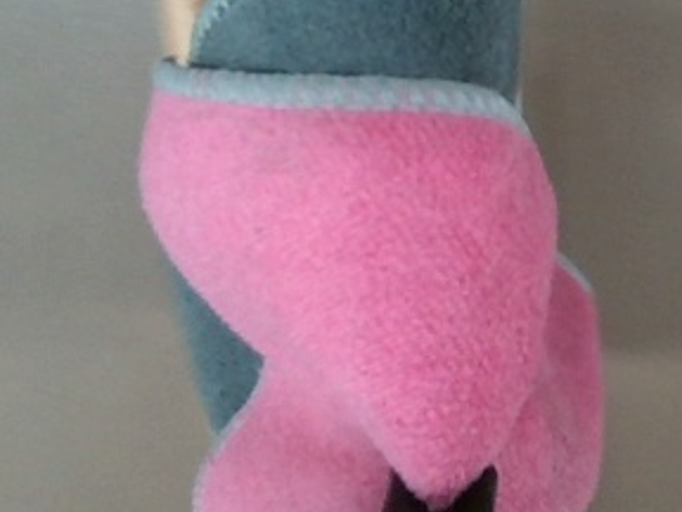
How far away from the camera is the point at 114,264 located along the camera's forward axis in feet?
1.238

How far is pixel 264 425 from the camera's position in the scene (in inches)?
6.57

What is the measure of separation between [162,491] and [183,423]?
0.033m

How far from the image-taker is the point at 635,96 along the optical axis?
0.321 metres

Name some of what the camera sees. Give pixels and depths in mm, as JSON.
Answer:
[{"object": "cloth", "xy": [377, 302], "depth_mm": 146}]

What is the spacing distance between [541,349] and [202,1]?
11.4 cm

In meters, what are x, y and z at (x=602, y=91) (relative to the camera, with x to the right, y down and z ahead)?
(0.095, -0.060, 0.323)

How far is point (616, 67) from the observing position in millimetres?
319

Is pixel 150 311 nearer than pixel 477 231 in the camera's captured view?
No

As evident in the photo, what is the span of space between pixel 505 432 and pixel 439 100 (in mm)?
55

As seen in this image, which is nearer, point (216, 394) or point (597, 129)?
point (216, 394)

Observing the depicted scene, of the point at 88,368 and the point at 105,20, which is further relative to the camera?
the point at 88,368

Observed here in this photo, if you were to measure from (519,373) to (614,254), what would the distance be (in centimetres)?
20.4

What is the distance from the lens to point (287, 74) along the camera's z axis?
0.151 m

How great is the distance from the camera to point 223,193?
0.506 ft

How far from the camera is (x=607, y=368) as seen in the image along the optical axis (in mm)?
352

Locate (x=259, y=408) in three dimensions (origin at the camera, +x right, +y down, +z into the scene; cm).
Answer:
(-1.4, 2.7, 16.7)

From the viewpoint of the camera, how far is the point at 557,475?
16.5 cm
